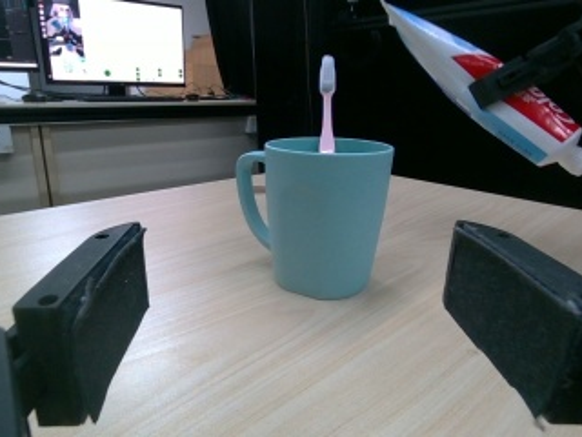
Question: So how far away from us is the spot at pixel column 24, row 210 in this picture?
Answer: 123.9cm

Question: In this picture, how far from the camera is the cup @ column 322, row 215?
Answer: 24.9cm

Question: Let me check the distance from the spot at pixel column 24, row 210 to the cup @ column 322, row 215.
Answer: 134.3cm

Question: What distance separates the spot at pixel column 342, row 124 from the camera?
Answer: 166.7cm

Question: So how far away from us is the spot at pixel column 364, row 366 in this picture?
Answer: 20.8cm

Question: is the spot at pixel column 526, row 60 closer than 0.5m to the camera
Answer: yes

